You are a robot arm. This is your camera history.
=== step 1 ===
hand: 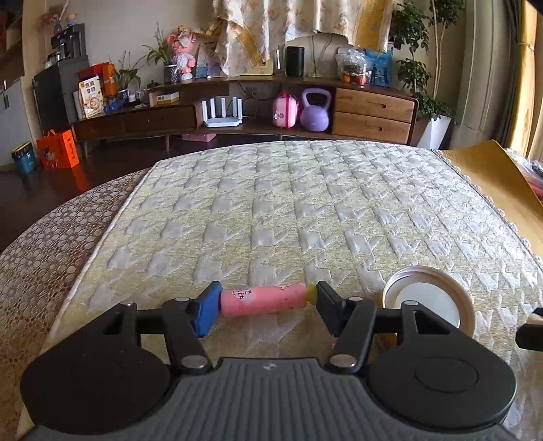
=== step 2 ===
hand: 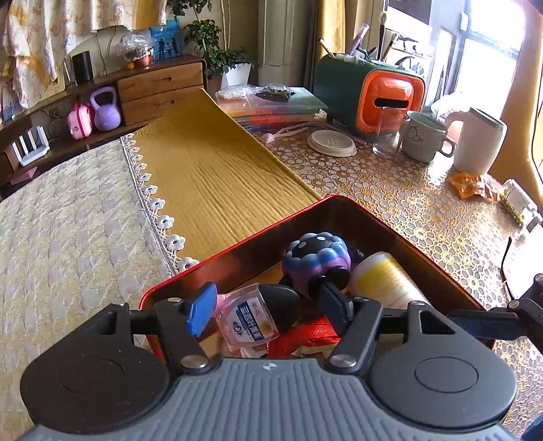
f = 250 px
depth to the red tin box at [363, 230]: 20 cm
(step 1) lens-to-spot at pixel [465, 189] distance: 31 cm
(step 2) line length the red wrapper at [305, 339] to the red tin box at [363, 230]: 10 cm
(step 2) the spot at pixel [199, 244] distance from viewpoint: 24 cm
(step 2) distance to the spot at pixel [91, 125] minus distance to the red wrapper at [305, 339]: 100 cm
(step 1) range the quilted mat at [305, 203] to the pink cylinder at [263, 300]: 15 cm
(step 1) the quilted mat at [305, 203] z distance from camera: 27 cm
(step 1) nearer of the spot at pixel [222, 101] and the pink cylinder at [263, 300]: The pink cylinder at [263, 300]
